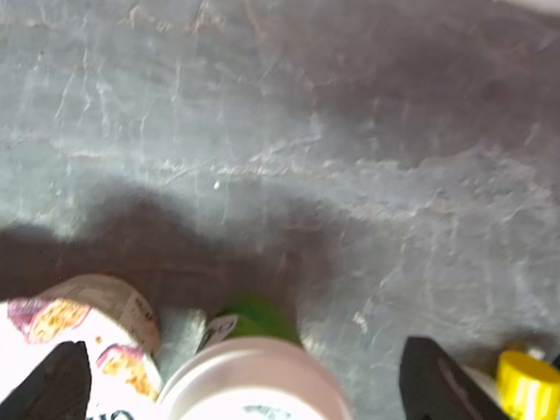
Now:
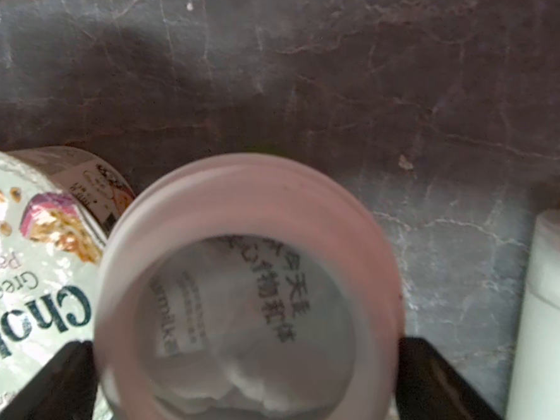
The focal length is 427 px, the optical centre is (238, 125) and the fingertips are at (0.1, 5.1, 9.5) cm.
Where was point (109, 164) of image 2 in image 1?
[142, 296]
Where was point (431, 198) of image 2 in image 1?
[374, 346]
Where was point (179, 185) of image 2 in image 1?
[220, 363]
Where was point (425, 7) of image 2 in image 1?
[380, 212]
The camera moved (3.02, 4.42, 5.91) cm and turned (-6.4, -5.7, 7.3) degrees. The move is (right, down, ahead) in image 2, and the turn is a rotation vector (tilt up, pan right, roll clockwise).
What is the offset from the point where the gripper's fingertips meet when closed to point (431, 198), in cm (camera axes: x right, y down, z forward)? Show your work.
Match in image 1: (374, 346)
Lens distortion: small, but non-square pixels can throw off triangulation
Depth by eye ~ 15.9 cm
Right of the camera ~ 7.2 cm
Down from the camera ~ 2.5 cm
From the fingertips = (right, down, depth) - fingertips = (7.2, 2.5, 15.9) - (0.1, 5.1, 9.5) = (7.1, -2.6, 6.4) cm
Between the fingers? no
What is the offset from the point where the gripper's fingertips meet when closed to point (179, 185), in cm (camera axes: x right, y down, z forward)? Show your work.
Match in image 1: (220, 363)
Lens distortion: small, but non-square pixels can throw off triangulation
Depth by eye ~ 9.0 cm
Right of the camera = (x - centre x) * depth / focal length = (179 - 238) * 9.0 / 427 = -1.2 cm
Down from the camera = (y - centre y) * depth / focal length = (185 - 125) * 9.0 / 427 = 1.3 cm
From the fingertips = (right, down, depth) - fingertips = (-1.2, 1.3, 9.0) - (0.1, 5.1, 9.5) = (-1.3, -3.8, -0.5) cm
Between the fingers? no
